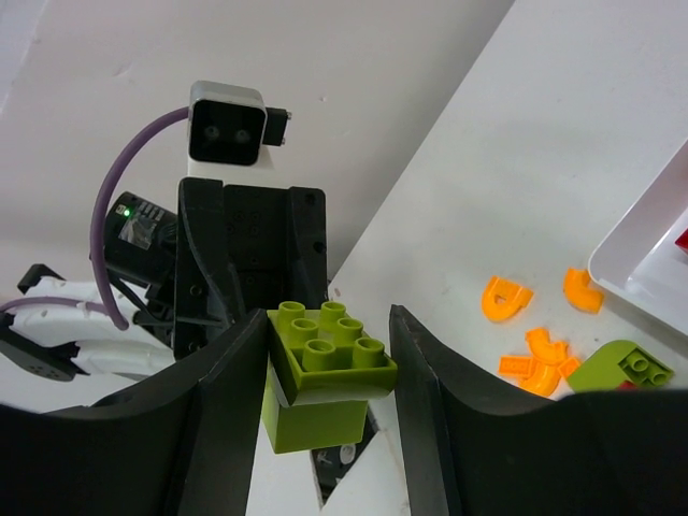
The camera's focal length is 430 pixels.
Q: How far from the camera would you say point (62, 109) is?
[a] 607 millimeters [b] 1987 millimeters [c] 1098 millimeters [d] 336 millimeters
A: [a] 607 millimeters
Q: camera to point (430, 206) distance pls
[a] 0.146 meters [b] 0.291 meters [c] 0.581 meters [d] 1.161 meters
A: [c] 0.581 meters
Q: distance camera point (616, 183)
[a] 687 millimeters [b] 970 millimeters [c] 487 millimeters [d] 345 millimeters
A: [d] 345 millimeters
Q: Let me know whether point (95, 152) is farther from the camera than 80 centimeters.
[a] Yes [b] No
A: [b] No
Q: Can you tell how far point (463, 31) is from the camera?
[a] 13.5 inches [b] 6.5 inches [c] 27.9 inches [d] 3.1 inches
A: [c] 27.9 inches
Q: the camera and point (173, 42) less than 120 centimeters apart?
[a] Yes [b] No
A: [a] Yes
